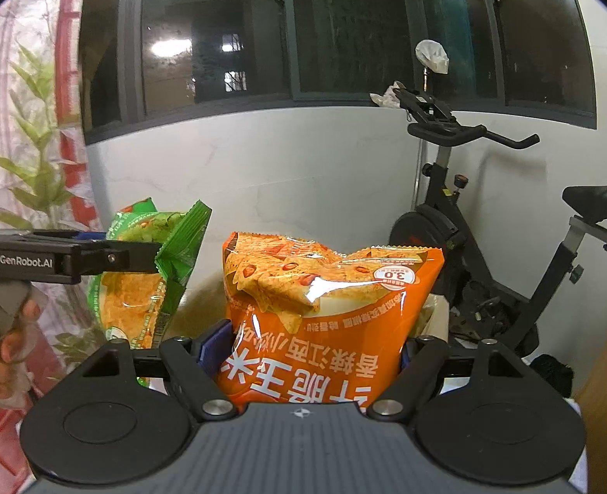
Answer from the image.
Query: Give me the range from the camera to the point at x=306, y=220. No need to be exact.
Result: 129 centimetres
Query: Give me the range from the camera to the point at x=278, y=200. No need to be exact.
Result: 122 centimetres
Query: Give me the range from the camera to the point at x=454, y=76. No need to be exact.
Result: 118 centimetres
